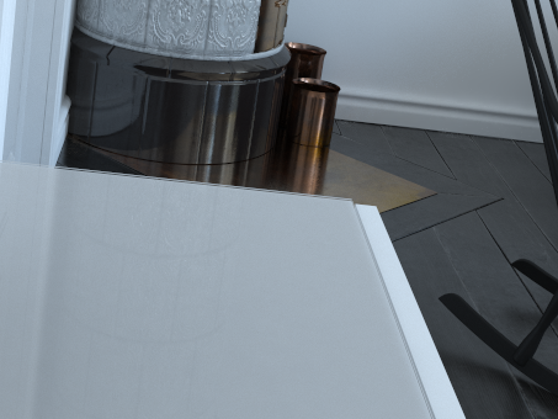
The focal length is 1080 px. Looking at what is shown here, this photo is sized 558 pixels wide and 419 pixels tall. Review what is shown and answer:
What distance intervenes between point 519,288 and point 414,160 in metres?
0.95

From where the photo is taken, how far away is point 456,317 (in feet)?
8.88

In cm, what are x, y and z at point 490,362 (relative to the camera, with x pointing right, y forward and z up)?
(47, 252, -34)

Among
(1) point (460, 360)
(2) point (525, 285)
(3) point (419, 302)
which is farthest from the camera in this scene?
(2) point (525, 285)

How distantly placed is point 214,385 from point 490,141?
240 inches

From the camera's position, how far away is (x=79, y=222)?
33.1 feet

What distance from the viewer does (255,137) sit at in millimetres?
3518

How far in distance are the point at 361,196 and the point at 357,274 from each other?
6.58 metres

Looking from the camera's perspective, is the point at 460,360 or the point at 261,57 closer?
the point at 460,360

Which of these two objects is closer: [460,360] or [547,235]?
[460,360]

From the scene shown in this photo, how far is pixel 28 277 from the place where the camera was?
9.95 m

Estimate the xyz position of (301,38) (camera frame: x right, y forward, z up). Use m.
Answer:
(0.08, 3.99, 0.63)

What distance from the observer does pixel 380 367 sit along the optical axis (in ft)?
31.8

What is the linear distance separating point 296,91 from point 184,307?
6472 mm

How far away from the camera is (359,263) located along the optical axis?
9.92 meters

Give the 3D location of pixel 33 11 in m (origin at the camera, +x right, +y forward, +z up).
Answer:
(-0.65, 2.81, 0.52)

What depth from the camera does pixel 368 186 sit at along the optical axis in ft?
11.4

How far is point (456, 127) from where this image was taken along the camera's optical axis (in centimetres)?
415

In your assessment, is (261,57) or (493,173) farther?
(493,173)

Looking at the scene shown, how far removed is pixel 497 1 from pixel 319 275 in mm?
6140

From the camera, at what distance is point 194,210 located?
1016 cm

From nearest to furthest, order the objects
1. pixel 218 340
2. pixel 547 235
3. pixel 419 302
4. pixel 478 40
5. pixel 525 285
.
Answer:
pixel 419 302
pixel 525 285
pixel 547 235
pixel 478 40
pixel 218 340

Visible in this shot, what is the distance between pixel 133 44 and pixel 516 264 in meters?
1.31
